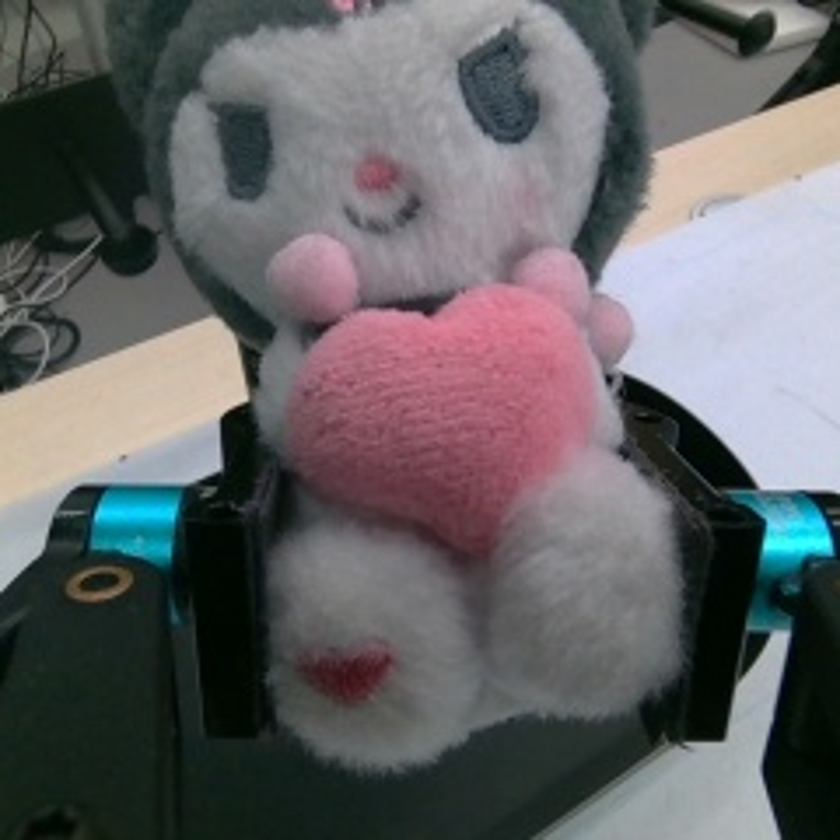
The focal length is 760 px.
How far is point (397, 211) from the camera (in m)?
0.082
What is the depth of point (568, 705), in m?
0.075
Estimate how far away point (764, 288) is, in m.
0.380
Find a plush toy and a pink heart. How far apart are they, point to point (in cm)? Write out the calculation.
Plush toy: pixel (400, 159), depth ≈ 8.1 cm
Pink heart: pixel (442, 404), depth ≈ 7.3 cm
Offset in the image plane ≈ 2.7 cm
Depth offset = 8.1 − 7.3 = 0.8 cm
Straight-line distance = √(offset in the image plane² + depth offset²) = √(2.7² + 0.8²) = 2.8 cm
